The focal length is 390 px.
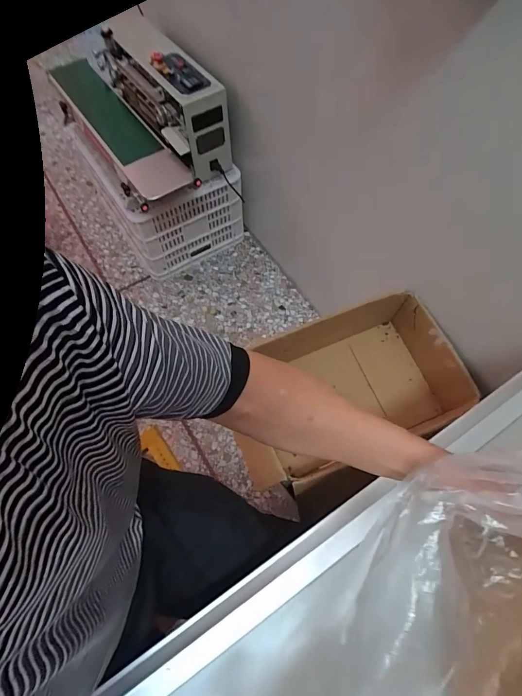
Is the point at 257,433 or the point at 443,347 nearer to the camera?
the point at 257,433

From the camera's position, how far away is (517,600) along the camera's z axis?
0.926ft

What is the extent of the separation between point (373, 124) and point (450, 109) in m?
0.142

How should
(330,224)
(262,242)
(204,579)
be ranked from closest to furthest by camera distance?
1. (204,579)
2. (330,224)
3. (262,242)

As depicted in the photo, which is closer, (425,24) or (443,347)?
(425,24)

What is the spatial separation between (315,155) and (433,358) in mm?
570

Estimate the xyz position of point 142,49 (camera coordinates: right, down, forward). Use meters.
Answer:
(-0.349, -0.875, 1.136)

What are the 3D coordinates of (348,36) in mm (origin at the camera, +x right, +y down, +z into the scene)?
(113, -402, 499)

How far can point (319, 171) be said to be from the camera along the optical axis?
101.9cm

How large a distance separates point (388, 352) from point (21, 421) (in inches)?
35.03

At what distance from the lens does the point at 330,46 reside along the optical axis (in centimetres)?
56.0

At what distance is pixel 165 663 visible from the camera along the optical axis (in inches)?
15.62

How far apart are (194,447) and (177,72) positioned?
1070 mm

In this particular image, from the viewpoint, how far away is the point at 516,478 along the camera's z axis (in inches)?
11.46

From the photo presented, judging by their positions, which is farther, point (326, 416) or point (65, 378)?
point (326, 416)

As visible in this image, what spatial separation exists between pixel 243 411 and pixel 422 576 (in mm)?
201

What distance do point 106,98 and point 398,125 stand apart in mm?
1038

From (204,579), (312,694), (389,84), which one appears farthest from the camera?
(389,84)

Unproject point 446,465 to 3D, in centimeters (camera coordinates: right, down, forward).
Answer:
(15.9, 10.1, 33.2)

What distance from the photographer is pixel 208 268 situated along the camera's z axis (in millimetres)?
1479

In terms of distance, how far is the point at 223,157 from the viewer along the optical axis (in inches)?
49.23

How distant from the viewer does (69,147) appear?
1.823m

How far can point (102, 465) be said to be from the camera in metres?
0.324
